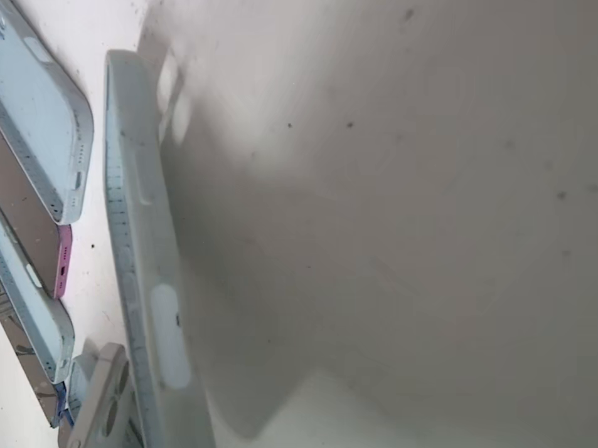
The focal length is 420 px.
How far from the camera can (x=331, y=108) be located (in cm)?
11.3

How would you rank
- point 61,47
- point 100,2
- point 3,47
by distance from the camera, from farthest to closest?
point 3,47 > point 61,47 > point 100,2

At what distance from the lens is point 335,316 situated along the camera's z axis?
123 millimetres

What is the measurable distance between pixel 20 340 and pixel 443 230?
38.4 centimetres

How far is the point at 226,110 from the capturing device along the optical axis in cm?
13.5

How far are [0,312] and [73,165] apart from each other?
0.869 feet

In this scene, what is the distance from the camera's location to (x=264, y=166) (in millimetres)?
129

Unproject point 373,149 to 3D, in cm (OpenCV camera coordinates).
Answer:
(1.6, -1.6, 10.8)

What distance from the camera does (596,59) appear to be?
0.269 feet

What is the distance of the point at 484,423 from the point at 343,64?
0.084 metres

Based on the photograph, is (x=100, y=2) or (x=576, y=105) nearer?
(x=576, y=105)

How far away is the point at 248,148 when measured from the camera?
13.2 centimetres

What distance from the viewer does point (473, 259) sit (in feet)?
0.323

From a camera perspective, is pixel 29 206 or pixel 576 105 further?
pixel 29 206

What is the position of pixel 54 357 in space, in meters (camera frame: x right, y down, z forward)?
(-0.194, 0.099, 0.298)

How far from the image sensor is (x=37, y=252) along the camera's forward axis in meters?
0.259

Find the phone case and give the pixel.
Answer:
(154, 286)

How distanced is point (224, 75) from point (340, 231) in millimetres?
58
